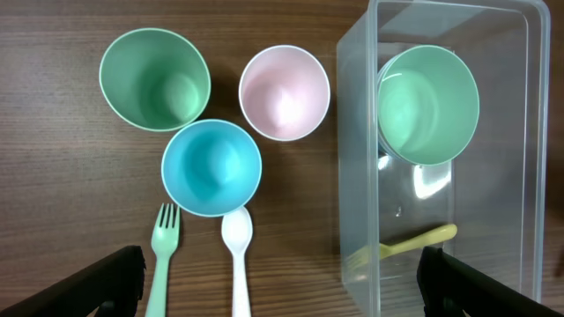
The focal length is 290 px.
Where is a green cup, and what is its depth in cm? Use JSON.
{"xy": [427, 88], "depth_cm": 32.8}
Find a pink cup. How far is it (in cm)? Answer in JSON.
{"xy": [285, 91], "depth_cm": 31.0}
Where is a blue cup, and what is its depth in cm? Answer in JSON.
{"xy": [212, 162], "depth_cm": 30.0}
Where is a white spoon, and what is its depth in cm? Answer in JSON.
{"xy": [238, 224], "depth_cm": 30.7}
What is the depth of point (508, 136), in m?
0.303
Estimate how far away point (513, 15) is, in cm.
27.6
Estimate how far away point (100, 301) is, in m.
0.074
